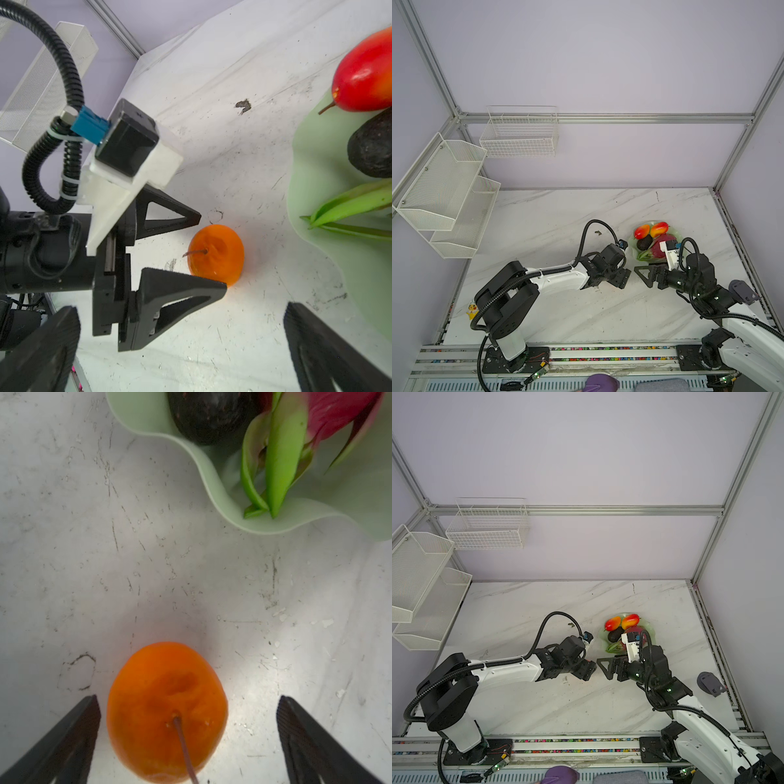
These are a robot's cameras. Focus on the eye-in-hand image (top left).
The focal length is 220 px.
### For this frame, decide whether the end effector is aligned with the tangerine at pixel (217,254) to within 3cm.
No.

### Should the end effector go left or right so it's aligned with the bowl at pixel (378,305)?
right

### How deep is the bowl at pixel (378,305) relative to the fingertips, in the gripper's pointing direction in cm?
1.8

### How far must the jaws travel forward to reach the level of the tangerine at pixel (217,254) in cm?
10.6

